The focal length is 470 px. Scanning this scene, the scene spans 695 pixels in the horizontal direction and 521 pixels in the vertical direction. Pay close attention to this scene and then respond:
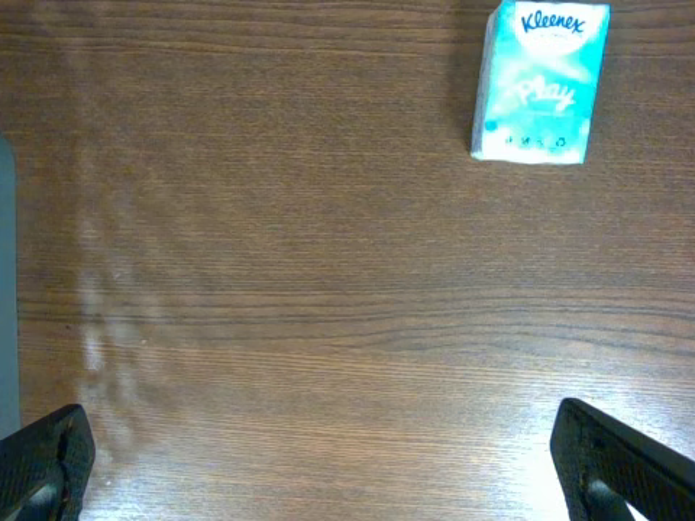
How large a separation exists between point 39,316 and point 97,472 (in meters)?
0.116

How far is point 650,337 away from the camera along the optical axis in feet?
0.933

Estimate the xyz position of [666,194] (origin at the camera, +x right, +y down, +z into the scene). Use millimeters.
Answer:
(178, -37, 269)

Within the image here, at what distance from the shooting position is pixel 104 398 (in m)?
0.306

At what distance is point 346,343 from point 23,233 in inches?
8.50

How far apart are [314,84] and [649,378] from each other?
0.867 ft

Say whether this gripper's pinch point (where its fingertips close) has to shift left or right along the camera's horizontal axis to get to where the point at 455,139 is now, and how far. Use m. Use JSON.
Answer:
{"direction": "right", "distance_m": 0.066}

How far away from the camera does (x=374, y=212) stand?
27.7 cm

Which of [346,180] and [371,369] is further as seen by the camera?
[371,369]

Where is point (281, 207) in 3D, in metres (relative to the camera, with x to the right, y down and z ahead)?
(-0.039, -0.031, 0.279)

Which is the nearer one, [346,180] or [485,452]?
[346,180]

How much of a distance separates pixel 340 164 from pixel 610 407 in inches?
8.70

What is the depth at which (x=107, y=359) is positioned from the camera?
0.300 meters

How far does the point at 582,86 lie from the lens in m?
0.235

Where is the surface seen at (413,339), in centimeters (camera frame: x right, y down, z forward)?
(4.0, 4.8, 29.0)

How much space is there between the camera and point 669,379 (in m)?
0.289

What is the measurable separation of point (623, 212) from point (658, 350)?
0.087 meters

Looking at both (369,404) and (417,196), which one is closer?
(417,196)

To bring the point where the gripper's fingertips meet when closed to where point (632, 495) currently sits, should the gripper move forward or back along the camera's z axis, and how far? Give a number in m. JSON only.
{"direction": "back", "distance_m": 0.022}

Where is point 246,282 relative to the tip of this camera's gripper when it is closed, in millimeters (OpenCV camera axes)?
(-57, -20, 193)

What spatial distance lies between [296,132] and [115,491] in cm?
27.4

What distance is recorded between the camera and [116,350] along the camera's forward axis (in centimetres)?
29.9

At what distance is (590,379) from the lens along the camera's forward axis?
290 millimetres

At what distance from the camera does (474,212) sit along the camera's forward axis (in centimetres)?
27.5

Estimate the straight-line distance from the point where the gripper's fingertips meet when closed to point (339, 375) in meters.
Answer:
0.205
